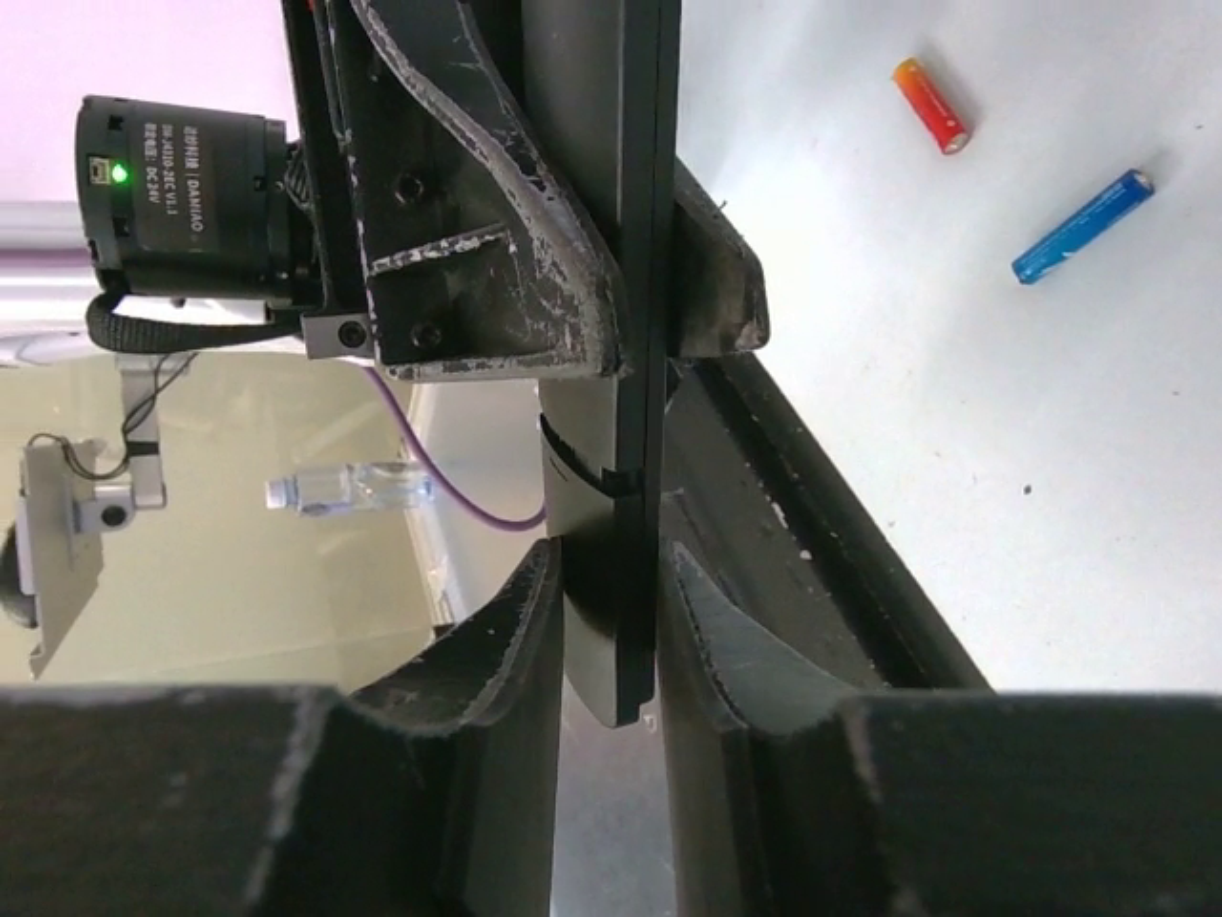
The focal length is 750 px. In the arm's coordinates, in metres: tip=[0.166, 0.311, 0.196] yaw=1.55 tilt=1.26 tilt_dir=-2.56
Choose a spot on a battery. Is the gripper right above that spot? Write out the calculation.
Battery: pixel (930, 106)
Spot straight below the gripper: (1102, 517)
Gap right in the image: about -0.049 m
Gap up in the image: about 0.150 m
Image right, in the arm's axes = (cos(yaw), sin(yaw)) = (cos(1.55), sin(1.55)) = (0.021, 1.000)
Image up, in the arm's axes = (-sin(yaw), cos(yaw)) = (-1.000, 0.021)
Move = gap right * image right + gap up * image up = -0.049 * (0.021, 1.000) + 0.150 * (-1.000, 0.021) = (-0.151, -0.046) m
Goal = tip + move = (0.166, 0.311) + (-0.151, -0.046) = (0.015, 0.265) m
Distance to move = sqrt((-0.151)^2 + (-0.046)^2) = 0.158 m
Lined up (within 0.02 m)? 0.158 >= 0.02, so no
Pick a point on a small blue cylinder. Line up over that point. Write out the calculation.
Small blue cylinder: pixel (1131, 190)
Spot straight below the gripper: (1102, 517)
Gap right in the image: about 0.017 m
Gap up in the image: about 0.097 m
Image right, in the arm's axes = (cos(yaw), sin(yaw)) = (cos(1.55), sin(1.55)) = (0.021, 1.000)
Image up, in the arm's axes = (-sin(yaw), cos(yaw)) = (-1.000, 0.021)
Move = gap right * image right + gap up * image up = 0.017 * (0.021, 1.000) + 0.097 * (-1.000, 0.021) = (-0.097, 0.019) m
Goal = tip + move = (0.166, 0.311) + (-0.097, 0.019) = (0.069, 0.330) m
Distance to move = sqrt((-0.097)^2 + 0.019^2) = 0.099 m
Lined up already (within 0.02 m)? 0.099 >= 0.02, so no
